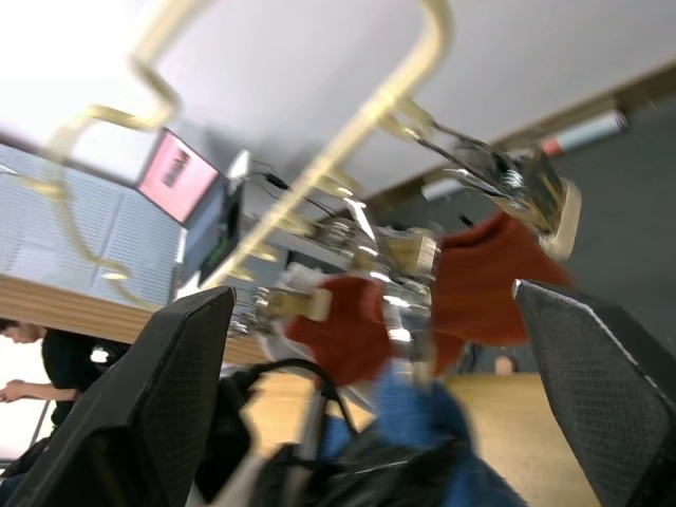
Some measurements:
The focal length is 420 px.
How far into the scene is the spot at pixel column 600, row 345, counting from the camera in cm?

7.2

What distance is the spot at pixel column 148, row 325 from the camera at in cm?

7.6

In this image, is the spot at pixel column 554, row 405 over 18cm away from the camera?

No.

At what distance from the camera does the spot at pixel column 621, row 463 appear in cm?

6.7

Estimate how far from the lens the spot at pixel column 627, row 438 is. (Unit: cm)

6.5

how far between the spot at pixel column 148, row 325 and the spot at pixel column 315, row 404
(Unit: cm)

14.4

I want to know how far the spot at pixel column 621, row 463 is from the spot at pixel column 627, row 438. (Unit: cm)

0.5

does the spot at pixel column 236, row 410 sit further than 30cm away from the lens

No.

